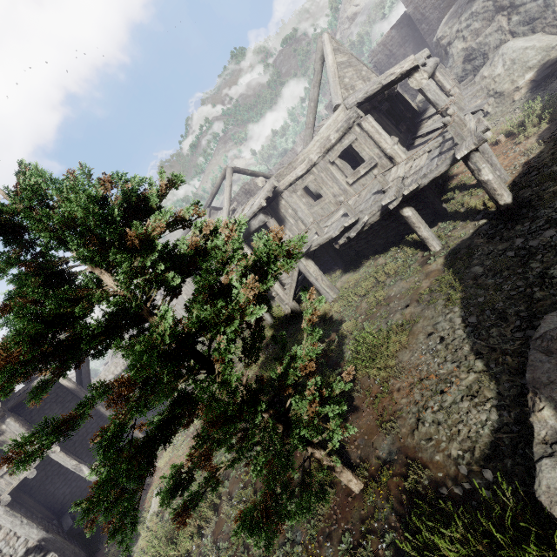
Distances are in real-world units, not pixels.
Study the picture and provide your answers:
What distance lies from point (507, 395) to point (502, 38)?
751 inches

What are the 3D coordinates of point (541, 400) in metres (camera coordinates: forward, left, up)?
(3.74, -3.53, -1.64)

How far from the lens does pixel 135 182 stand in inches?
168

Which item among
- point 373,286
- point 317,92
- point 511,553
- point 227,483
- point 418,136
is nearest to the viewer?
point 511,553

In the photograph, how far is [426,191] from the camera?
34.5 feet

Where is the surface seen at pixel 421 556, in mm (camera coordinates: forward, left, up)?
(4035, -2074, -4029)

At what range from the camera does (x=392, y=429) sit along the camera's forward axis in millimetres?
5855

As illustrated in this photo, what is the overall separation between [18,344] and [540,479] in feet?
18.9

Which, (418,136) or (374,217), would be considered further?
(418,136)

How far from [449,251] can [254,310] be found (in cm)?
833

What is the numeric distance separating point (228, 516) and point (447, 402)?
6.58 m

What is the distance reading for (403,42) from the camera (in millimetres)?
28641

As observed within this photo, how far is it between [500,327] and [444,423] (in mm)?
2301

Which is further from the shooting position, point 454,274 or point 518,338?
point 454,274

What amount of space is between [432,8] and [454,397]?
1377 inches

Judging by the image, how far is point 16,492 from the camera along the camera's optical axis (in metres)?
13.4

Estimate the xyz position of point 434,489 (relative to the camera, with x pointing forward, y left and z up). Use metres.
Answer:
(4.53, -2.54, -3.43)

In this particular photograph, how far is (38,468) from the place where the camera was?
49.7 feet

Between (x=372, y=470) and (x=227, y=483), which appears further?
(x=227, y=483)

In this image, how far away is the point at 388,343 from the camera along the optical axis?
7.44 metres

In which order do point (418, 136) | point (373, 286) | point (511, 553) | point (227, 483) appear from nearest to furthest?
point (511, 553), point (227, 483), point (373, 286), point (418, 136)

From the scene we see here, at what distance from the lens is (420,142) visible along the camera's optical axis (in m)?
11.4

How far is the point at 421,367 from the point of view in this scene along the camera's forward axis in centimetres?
645
